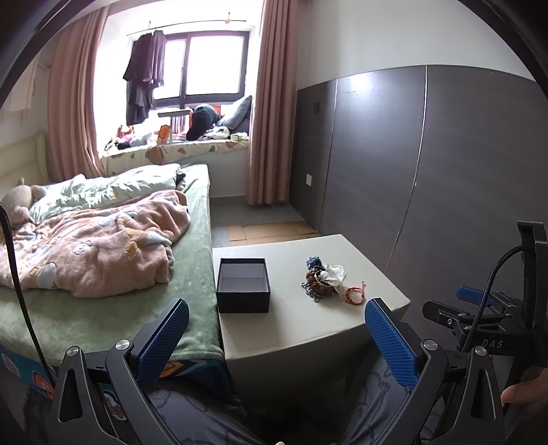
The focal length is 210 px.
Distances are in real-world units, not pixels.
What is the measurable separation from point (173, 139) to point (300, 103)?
1292 mm

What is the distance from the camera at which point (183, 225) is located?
0.683m

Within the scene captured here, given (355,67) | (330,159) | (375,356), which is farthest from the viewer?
(330,159)

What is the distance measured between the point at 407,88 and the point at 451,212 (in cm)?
57.0

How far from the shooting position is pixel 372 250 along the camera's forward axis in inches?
41.19

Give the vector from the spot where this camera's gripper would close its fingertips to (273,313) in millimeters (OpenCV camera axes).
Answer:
(-5, 120, 284)

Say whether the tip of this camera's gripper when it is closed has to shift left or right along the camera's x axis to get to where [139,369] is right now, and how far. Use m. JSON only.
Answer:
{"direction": "left", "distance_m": 0.055}

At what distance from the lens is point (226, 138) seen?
6.093 ft

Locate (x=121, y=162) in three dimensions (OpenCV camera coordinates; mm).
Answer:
(-1453, -716, 1500)

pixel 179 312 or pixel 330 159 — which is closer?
pixel 179 312

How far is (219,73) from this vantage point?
6.860 feet

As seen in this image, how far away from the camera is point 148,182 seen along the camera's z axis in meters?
0.886

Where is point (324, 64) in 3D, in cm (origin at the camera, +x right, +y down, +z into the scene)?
(37.2, -132.9, 117.3)

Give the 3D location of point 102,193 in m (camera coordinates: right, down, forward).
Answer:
(-0.920, -0.239, 0.822)

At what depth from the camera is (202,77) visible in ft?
6.728

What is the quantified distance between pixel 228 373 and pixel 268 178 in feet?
5.726

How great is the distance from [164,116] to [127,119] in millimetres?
593

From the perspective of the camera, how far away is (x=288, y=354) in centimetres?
34.9

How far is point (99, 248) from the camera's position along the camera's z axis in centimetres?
41.3

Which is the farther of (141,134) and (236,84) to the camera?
(236,84)

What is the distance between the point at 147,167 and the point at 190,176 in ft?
1.089

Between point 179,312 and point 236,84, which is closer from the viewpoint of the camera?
point 179,312

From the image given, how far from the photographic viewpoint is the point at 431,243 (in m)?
0.671

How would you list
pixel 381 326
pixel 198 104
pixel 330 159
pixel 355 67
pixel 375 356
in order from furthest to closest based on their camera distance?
pixel 198 104
pixel 330 159
pixel 355 67
pixel 375 356
pixel 381 326

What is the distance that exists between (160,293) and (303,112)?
1.792 meters

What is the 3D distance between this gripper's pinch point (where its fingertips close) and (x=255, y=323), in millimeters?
292

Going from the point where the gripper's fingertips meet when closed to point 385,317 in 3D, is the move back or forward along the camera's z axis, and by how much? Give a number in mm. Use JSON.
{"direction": "back", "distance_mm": 39}
